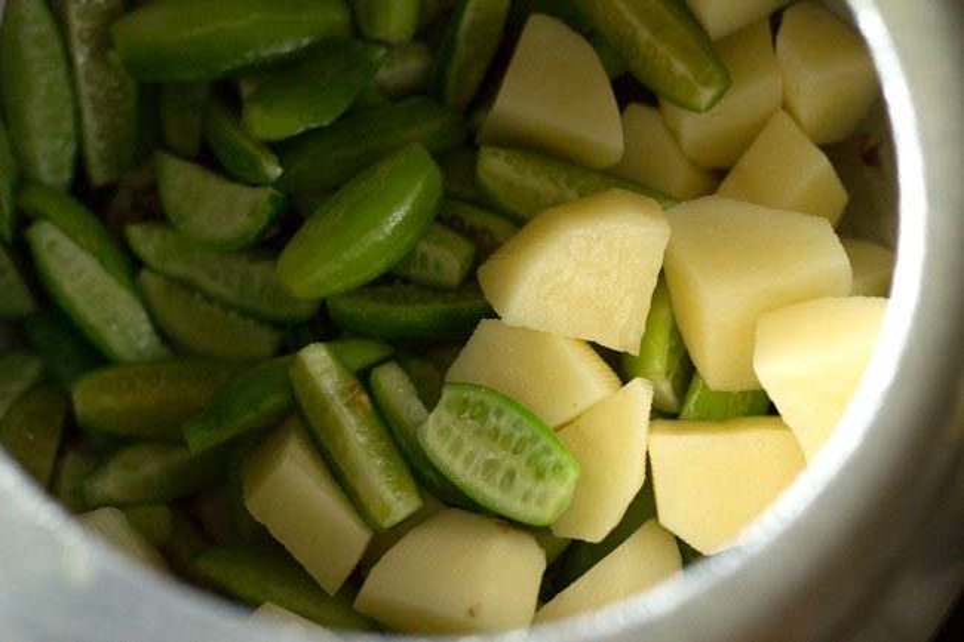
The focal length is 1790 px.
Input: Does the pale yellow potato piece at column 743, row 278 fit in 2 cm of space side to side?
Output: no
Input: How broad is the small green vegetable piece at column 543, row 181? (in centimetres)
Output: 1.3 cm
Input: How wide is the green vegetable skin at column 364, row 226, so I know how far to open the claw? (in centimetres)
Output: 2.0 cm
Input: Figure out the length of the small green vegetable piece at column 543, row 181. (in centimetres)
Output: 4.5 cm
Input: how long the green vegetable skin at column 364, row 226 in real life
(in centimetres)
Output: 4.2 cm
